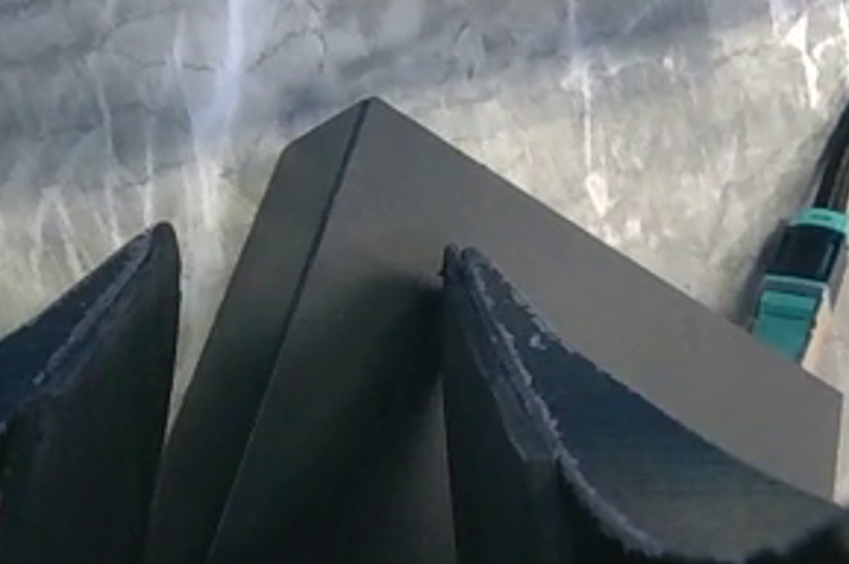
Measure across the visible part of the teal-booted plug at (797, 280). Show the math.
Real span: about 1.3 cm
Edges: (764, 270), (834, 292)
Span in the image = sqrt((834 - 764)^2 + (292 - 270)^2) = 73 px
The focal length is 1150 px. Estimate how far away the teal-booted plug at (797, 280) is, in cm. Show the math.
Depth = focal length * real span / span in the image = 1150 * 1.3 / 73 = 20.5 cm
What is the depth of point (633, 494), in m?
0.073
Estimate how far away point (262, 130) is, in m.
0.175
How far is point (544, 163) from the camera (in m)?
0.204
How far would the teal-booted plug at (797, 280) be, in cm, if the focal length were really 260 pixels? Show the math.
Depth = focal length * real span / span in the image = 260 * 1.3 / 73 = 4.6 cm
